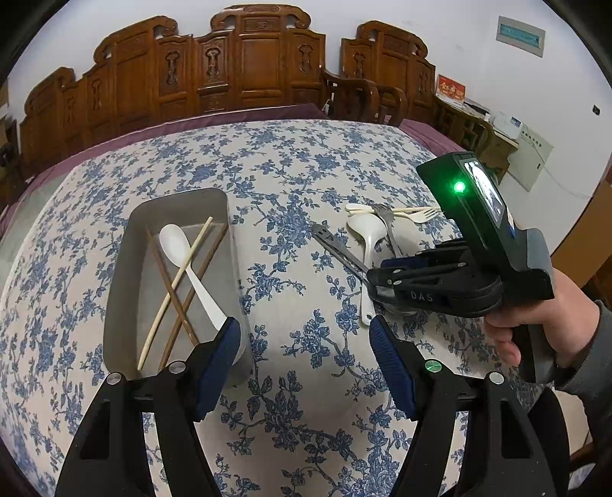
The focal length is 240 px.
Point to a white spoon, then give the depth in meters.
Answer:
(179,249), 0.240 meters

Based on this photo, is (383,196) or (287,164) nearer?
(383,196)

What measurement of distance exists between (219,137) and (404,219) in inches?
17.56

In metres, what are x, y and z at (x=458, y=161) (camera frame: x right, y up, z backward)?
(0.093, 0.060, -0.112)

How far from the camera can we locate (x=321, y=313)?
0.226m

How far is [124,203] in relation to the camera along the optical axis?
30.7cm

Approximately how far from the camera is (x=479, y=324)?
227 millimetres

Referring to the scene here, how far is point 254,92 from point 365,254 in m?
1.155

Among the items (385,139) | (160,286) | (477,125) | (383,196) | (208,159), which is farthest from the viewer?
(477,125)

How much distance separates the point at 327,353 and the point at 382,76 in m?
1.529

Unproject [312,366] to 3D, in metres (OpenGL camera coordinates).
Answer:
(0.006, -0.093, -0.191)

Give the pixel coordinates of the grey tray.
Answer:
(237, 268)

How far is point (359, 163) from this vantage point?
1.438 ft

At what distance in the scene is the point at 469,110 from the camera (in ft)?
3.766

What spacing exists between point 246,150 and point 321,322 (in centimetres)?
38.2

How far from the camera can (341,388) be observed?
0.180 meters

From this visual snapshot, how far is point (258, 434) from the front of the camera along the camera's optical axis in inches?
5.82

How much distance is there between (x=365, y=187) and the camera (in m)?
0.379

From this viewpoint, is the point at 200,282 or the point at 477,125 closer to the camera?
the point at 200,282
